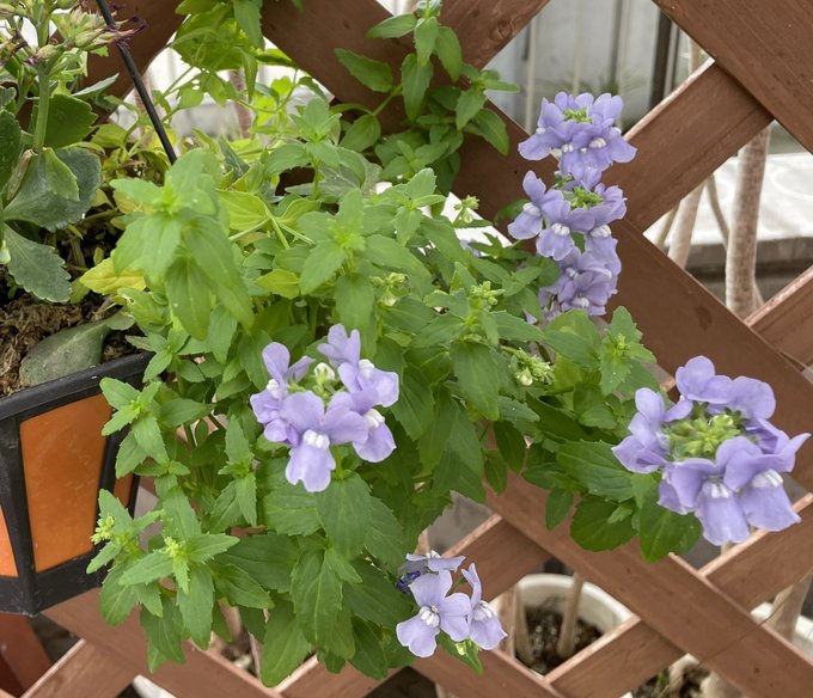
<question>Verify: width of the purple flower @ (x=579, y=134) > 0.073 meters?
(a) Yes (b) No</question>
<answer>b</answer>
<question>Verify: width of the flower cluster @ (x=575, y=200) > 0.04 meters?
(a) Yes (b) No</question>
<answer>a</answer>
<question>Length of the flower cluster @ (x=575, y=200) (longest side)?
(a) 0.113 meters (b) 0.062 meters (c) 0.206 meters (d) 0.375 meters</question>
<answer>a</answer>
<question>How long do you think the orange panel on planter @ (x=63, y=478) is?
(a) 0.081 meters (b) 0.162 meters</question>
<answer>a</answer>
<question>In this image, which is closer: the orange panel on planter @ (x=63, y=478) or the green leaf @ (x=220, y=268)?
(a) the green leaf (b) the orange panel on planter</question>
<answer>a</answer>
